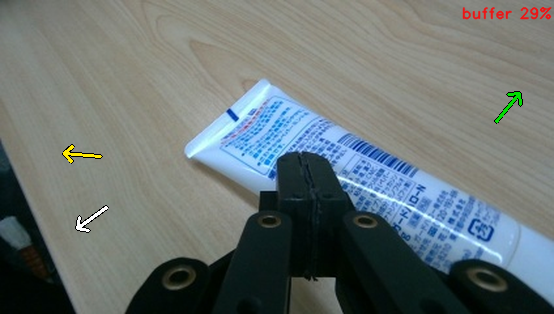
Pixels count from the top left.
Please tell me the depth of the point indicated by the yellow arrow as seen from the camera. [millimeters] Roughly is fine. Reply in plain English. Its depth is about 158 mm.
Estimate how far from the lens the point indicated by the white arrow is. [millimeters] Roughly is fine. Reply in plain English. Maybe 136 mm.
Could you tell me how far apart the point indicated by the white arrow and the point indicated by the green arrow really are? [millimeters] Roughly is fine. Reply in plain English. It's about 240 mm.
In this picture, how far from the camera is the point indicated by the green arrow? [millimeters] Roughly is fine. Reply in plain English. Roughly 155 mm from the viewpoint.
